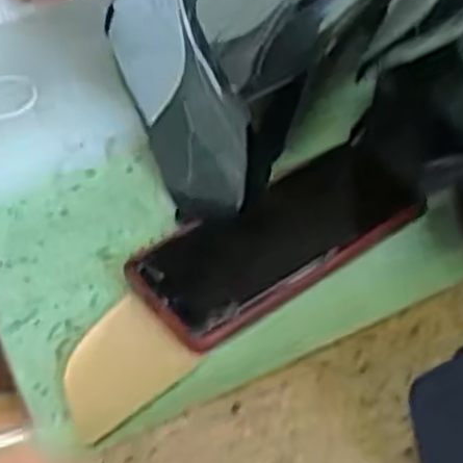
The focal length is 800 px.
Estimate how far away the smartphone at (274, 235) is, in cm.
45.1
